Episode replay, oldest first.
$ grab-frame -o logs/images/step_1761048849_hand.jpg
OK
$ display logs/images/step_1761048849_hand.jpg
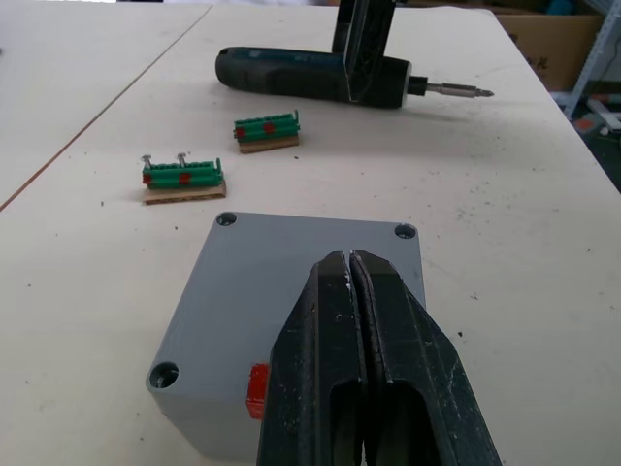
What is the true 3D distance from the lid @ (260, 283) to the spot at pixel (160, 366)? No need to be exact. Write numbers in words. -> Four centimetres.
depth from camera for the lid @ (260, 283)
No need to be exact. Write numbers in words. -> Twelve centimetres.
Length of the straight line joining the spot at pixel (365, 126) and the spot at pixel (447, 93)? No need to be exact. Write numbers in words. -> Eight centimetres.
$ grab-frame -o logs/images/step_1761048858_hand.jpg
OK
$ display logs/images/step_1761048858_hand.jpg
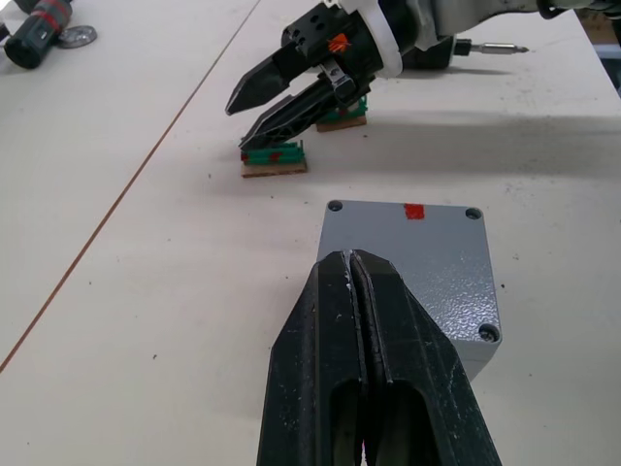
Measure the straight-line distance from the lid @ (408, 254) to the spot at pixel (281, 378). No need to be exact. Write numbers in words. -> Twelve centimetres.
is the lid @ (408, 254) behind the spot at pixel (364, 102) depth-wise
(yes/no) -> No.
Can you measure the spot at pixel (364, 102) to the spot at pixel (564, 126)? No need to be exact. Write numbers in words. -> Sixteen centimetres.
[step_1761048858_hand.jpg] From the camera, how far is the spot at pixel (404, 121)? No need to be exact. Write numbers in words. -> Thirty-two centimetres.
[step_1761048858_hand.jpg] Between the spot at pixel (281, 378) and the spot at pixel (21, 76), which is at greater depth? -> The spot at pixel (21, 76).
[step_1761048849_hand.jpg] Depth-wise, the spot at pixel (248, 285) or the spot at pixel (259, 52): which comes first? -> The spot at pixel (248, 285).
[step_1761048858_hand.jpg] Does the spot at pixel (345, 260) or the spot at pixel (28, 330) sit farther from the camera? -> The spot at pixel (28, 330).
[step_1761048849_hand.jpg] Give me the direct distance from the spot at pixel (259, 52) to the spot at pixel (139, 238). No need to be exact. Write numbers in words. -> Twenty-one centimetres.
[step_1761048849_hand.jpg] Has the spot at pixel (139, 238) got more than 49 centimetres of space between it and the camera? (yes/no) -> No.
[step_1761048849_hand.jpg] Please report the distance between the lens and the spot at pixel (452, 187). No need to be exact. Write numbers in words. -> Twenty-five centimetres.
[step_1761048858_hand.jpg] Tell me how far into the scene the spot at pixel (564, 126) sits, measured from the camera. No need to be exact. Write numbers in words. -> Thirty-one centimetres.
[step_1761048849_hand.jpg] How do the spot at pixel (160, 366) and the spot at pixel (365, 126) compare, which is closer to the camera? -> The spot at pixel (160, 366).
